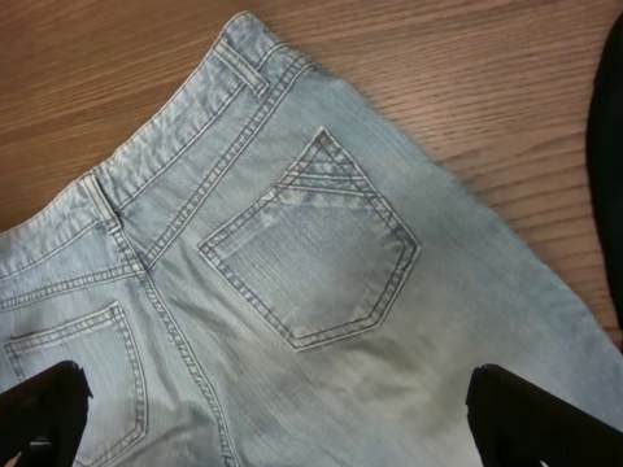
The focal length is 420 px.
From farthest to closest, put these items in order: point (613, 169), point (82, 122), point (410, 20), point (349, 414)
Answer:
point (82, 122) → point (349, 414) → point (410, 20) → point (613, 169)

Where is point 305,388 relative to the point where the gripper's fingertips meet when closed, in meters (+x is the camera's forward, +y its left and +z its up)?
(0.224, -0.003, -0.083)

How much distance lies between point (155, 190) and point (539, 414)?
0.313 m

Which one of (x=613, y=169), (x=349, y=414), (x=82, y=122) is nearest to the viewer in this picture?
(x=613, y=169)

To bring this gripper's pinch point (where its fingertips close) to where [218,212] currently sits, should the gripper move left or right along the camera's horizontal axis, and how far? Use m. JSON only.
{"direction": "left", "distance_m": 0.064}

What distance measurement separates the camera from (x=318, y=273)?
31.2 centimetres

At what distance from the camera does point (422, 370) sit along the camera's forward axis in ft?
0.993

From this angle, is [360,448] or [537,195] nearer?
[537,195]

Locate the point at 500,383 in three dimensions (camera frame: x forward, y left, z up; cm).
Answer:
(8.6, -3.7, -3.0)

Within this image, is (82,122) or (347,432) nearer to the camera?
(347,432)

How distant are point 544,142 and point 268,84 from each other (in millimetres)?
191

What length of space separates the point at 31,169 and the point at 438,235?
13.49 inches

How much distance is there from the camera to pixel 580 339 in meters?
0.283

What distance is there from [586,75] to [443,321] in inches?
7.07

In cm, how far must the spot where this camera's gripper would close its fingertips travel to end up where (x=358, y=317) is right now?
22.0

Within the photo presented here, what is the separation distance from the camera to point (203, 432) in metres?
0.335

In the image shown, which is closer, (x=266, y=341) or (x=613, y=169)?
(x=613, y=169)

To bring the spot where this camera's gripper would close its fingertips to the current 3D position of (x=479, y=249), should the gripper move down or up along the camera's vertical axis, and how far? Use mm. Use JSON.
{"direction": "up", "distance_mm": 24}

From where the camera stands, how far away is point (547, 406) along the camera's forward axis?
74mm

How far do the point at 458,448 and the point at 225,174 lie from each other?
0.849 ft

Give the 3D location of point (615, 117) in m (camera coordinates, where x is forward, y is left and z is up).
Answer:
(0.264, -0.180, 0.069)

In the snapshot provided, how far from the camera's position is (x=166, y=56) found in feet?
1.061

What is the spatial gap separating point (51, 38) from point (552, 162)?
0.400 meters

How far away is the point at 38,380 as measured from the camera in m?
0.076

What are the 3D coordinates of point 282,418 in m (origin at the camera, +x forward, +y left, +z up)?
(0.323, 0.023, -0.142)

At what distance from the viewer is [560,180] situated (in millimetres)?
281

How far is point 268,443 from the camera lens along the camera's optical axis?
0.326 meters
